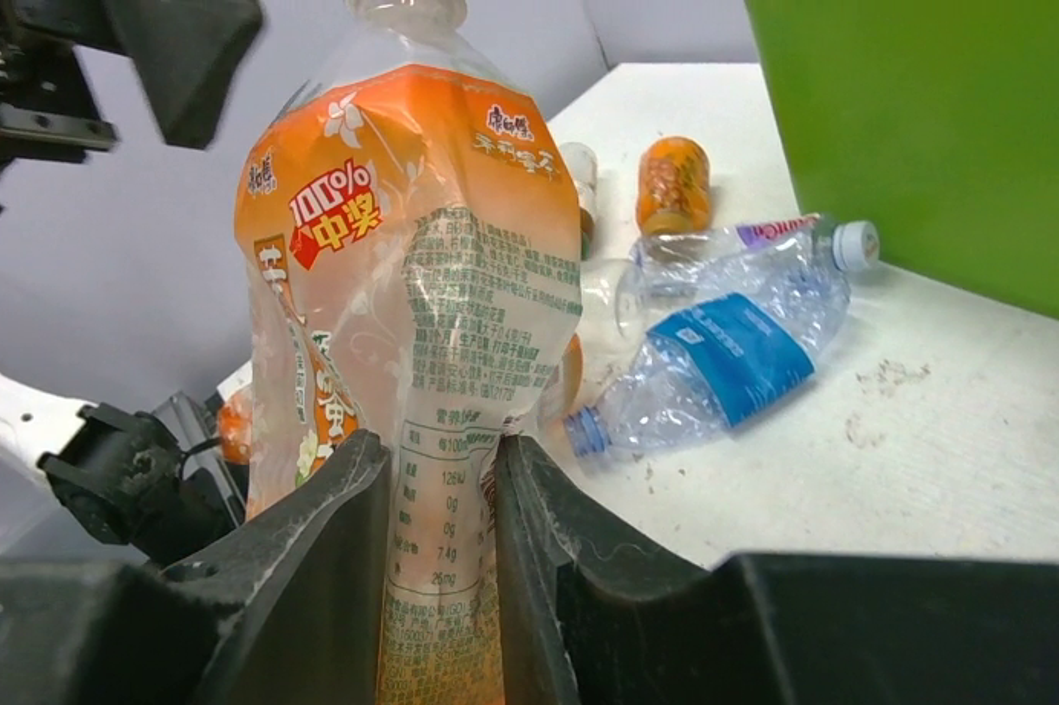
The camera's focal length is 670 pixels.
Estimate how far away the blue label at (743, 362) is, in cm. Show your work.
Actual size ≈ 8.2 cm
Endpoints: (692, 307), (777, 398)
Apparent size = √((777 - 692)² + (398 - 307)²) = 125 px
Depth = focal length · actual size / apparent size = 670 · 8.2 / 125 = 44.0 cm
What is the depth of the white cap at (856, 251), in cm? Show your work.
Actual size ≈ 3.3 cm
Endpoints: (856, 220), (856, 271)
Apparent size = 271 - 220 = 51 px
Depth = focal length · actual size / apparent size = 670 · 3.3 / 51 = 43.4 cm
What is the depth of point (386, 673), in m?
0.120
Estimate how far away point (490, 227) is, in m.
0.123
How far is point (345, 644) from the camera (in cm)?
9.0
